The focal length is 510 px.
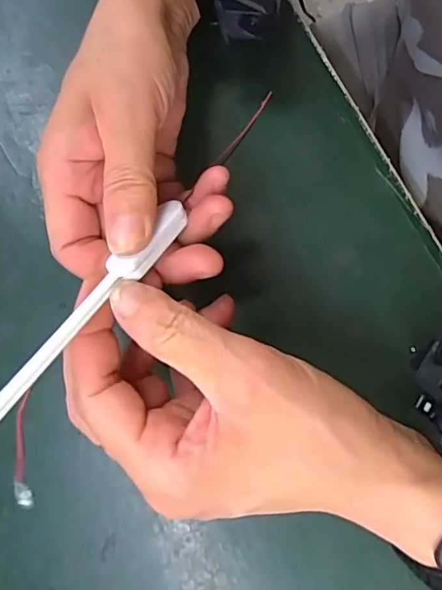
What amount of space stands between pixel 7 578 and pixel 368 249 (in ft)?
0.798

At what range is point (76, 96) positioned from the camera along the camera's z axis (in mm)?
202

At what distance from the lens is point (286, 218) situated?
28.7 cm

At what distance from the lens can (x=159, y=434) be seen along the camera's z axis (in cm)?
19.4

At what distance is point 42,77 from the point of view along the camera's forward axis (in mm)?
294

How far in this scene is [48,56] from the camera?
29.5 cm

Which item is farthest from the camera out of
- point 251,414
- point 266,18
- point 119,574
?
point 119,574

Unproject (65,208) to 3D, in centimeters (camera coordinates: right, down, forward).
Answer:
(-6.6, -3.7, 21.3)

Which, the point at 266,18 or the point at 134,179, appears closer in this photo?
the point at 134,179

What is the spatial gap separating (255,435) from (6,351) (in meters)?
0.162

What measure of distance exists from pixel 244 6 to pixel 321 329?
0.563ft

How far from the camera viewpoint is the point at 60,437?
0.277 metres

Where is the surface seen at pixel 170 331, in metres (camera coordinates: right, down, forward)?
(-0.018, 0.011, 0.193)

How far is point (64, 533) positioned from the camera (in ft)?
0.913

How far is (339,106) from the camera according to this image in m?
0.291

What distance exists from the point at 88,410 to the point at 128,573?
0.122 m

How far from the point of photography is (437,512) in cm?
19.7

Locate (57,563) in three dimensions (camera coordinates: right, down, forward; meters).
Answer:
(-0.079, 0.125, 0.278)

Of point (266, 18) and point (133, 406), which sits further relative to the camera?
point (266, 18)

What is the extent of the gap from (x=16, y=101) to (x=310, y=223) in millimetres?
190

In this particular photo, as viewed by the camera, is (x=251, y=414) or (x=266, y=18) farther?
(x=266, y=18)

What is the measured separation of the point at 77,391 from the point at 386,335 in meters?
0.165

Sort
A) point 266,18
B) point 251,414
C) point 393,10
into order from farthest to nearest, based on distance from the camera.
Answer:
point 393,10, point 266,18, point 251,414
